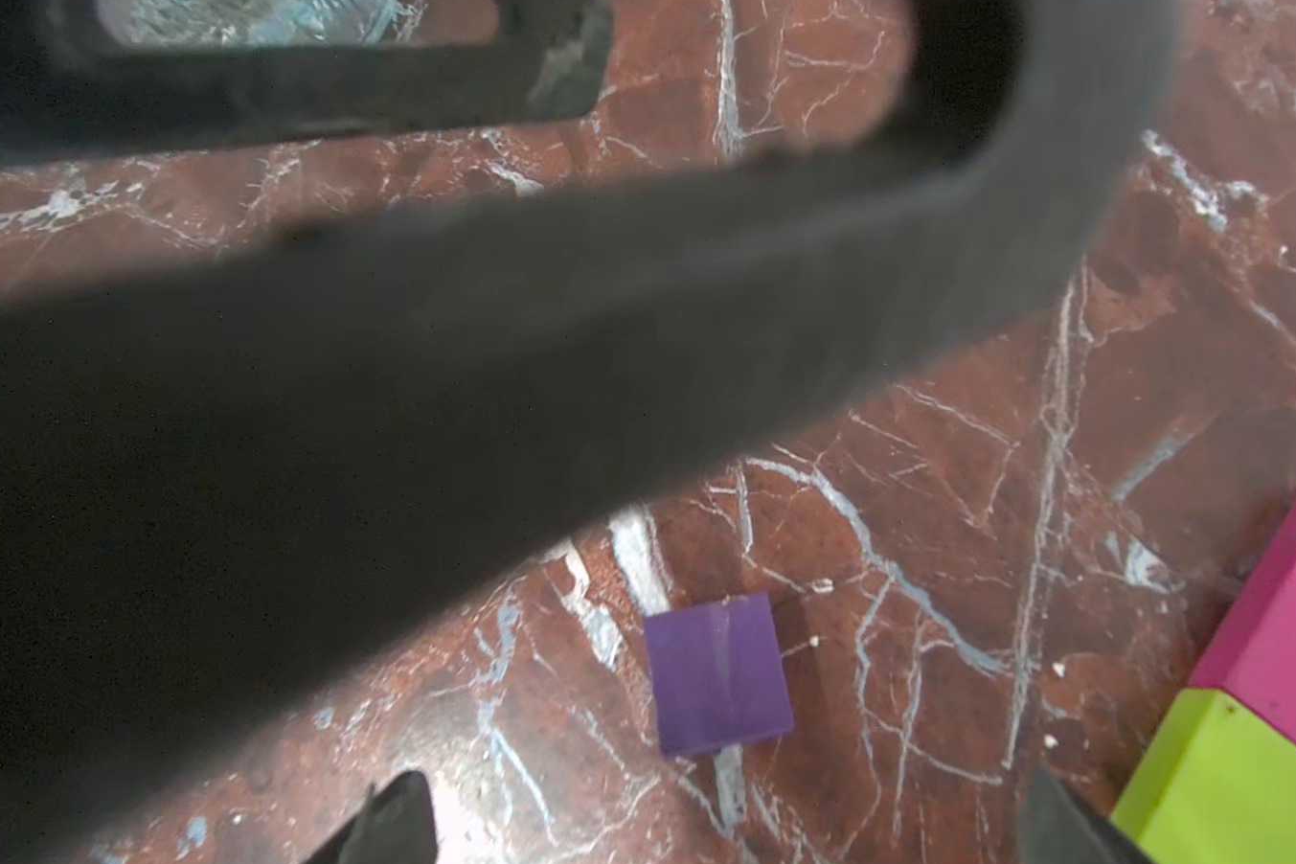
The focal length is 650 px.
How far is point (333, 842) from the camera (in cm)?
7.8
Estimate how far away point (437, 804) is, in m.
0.156
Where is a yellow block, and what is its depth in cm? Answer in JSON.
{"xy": [1232, 806], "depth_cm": 13.0}
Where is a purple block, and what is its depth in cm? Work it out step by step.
Position in the image: (715, 654)
Endpoints: (655, 688), (780, 662)
Size in pixels = √((780 - 655)² + (688 - 662)²) = 128 px
True size ≈ 2.9 cm
Distance = focal length · true size / size in pixels = 650 · 2.9 / 128 = 14.7 cm
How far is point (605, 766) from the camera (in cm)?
15.6
